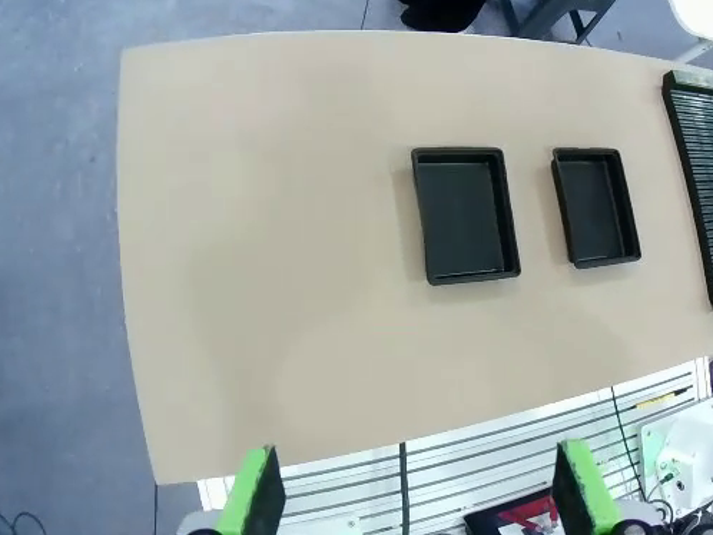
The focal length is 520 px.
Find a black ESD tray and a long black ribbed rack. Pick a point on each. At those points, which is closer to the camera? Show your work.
Black ESD tray: at (461, 182), depth: about 72.9 cm
Long black ribbed rack: at (693, 96), depth: about 88.7 cm
Depths: 72.9 < 88.7
Closer: black ESD tray
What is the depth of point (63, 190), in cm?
128.5
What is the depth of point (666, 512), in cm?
92.4
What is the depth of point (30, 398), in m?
1.213
